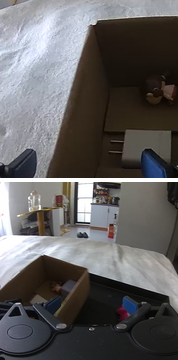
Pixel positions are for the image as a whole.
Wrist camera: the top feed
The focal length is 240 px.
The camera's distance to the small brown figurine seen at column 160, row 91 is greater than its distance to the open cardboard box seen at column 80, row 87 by 5.2 cm.
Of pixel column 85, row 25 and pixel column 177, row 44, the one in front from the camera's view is pixel column 177, row 44.
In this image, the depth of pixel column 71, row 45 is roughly 41.9 cm.
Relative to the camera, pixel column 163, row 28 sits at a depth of 21.7 cm.
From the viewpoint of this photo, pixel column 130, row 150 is 20.4 cm away.
